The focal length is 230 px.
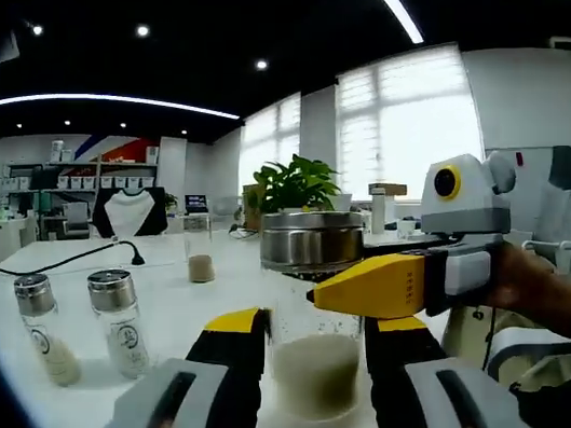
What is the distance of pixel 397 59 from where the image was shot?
2.012m

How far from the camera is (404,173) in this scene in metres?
2.123

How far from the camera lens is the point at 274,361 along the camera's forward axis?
90 millimetres

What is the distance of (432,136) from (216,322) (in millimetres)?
2469

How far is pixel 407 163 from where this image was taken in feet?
6.846

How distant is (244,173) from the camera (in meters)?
4.319

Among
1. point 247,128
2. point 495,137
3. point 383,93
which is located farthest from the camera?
point 247,128

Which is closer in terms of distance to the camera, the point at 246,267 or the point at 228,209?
the point at 246,267

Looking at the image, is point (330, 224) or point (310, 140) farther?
point (310, 140)

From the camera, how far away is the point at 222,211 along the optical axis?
2.611 metres

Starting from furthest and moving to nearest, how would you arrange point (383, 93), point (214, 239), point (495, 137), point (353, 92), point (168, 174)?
point (168, 174) > point (353, 92) > point (383, 93) > point (495, 137) > point (214, 239)

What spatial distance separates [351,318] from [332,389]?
0.038m

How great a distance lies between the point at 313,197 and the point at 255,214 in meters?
0.317

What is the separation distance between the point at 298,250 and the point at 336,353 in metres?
0.047

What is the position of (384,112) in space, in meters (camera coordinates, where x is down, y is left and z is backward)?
(-1.168, -1.102, -2.227)

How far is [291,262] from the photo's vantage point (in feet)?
0.274

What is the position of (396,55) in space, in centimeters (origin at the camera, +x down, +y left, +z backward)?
(-194.3, -127.2, -201.0)

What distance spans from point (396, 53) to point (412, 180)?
1.613 metres

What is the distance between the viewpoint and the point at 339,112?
2687 millimetres

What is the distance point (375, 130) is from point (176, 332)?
2.650 meters

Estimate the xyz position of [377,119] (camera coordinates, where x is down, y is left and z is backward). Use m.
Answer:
(-1.106, -1.033, -2.306)

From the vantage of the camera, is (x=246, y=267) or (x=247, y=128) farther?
(x=247, y=128)

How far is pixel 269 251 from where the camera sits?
0.292ft
